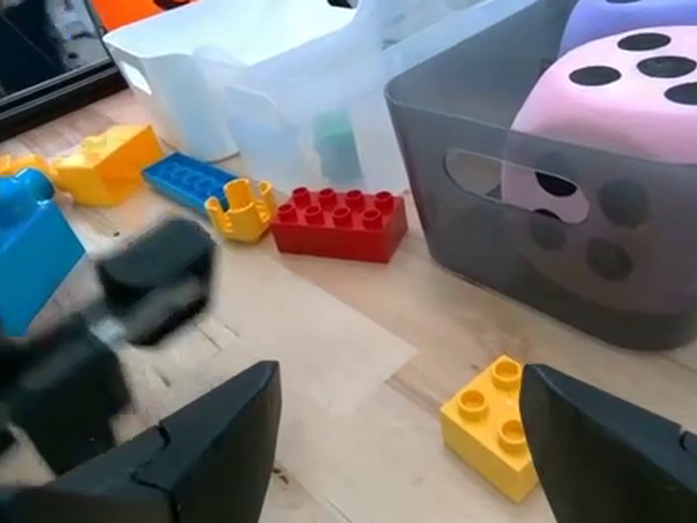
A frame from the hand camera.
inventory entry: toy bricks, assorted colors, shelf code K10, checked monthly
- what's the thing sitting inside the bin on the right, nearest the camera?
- a big pink die with black dots
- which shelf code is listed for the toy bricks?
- the toy bricks are listed under shelf code K10.
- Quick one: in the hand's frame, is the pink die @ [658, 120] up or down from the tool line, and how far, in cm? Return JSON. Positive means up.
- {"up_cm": 4.9}
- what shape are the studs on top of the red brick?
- round, like short cylinders
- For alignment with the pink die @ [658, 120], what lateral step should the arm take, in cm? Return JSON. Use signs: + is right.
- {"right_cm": 8.0}
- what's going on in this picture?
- a black gripper is reaching toward a yellow toy brick on a wooden surface, with more colorful bricks and some plastic bins behind it.
